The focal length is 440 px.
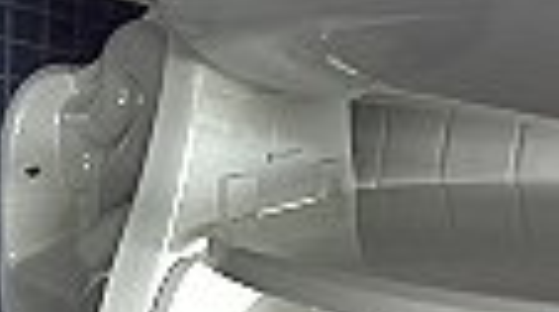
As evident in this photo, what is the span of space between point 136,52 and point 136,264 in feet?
0.90

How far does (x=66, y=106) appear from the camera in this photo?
616mm

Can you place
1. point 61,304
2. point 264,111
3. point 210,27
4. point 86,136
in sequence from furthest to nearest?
1. point 86,136
2. point 61,304
3. point 264,111
4. point 210,27

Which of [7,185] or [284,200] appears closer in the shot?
[284,200]

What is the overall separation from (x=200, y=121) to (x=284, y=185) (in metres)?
0.12

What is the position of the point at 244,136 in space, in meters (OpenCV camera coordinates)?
(-0.031, -0.017, 0.391)

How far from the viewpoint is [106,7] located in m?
0.69

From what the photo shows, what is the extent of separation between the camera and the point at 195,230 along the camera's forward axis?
351 mm

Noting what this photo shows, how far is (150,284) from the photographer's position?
33.1 cm

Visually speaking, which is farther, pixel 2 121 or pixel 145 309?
pixel 2 121

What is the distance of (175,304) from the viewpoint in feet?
1.09

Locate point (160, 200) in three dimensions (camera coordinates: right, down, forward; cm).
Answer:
(-9.3, 3.5, 34.1)

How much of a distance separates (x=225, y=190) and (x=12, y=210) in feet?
1.25

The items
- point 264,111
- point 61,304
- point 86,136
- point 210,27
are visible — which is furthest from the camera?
point 86,136

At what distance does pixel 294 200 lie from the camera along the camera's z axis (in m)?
0.45

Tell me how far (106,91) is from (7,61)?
16.6 cm

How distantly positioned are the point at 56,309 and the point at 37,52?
36.0cm

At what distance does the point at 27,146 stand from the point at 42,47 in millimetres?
147

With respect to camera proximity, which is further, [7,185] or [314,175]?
[7,185]

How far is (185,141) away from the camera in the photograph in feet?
1.14

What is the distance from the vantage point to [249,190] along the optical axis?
39.9 centimetres

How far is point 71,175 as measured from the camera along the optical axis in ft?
2.04

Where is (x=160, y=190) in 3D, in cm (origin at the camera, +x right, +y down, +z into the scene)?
(-9.4, 2.7, 34.2)
